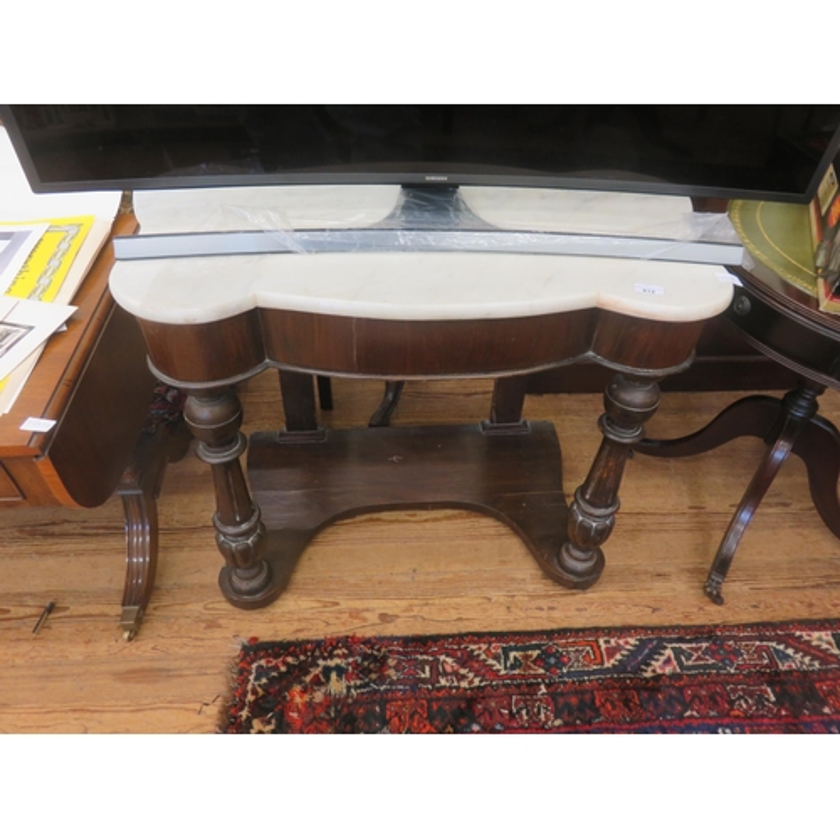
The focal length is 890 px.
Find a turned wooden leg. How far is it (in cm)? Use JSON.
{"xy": [231, 494], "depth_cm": 182.5}
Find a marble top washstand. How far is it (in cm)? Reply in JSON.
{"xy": [414, 343], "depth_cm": 152.8}
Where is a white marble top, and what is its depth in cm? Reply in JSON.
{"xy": [393, 267], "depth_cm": 152.4}
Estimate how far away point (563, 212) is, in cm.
164.7
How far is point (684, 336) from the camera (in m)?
1.56
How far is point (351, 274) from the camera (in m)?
1.50
